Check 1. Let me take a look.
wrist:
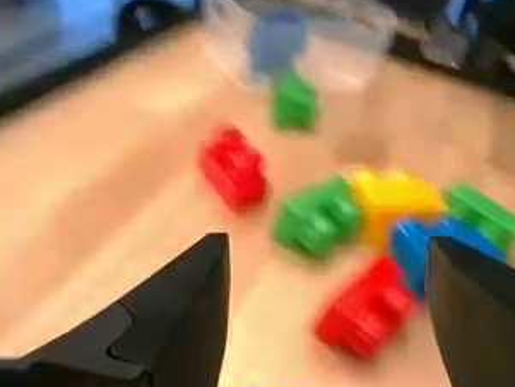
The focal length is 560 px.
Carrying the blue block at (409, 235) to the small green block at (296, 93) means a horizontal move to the left in the frame.
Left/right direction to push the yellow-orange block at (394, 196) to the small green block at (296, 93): left.
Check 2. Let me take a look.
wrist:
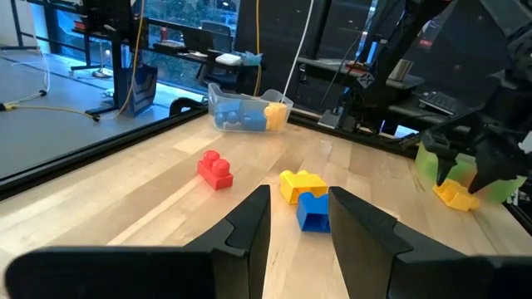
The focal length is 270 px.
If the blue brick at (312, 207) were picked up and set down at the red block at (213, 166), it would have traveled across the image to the left.
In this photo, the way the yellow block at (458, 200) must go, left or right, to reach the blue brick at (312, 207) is left.
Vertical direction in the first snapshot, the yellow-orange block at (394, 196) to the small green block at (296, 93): up.
